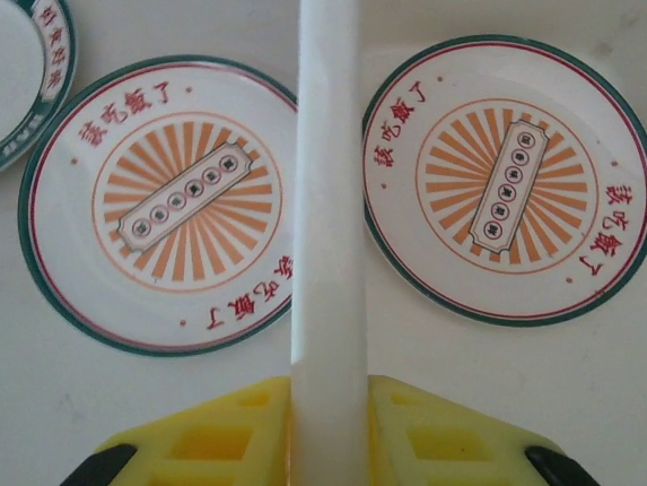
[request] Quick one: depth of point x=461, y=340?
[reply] I'd say 24.8 cm.
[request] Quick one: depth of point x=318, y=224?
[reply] I'd say 8.9 cm.
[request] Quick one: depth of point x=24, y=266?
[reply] I'd say 25.5 cm.
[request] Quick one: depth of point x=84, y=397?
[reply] I'd say 24.0 cm.
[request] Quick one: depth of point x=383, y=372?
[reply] I'd say 24.4 cm.
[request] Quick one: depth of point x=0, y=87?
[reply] I'd say 27.9 cm.
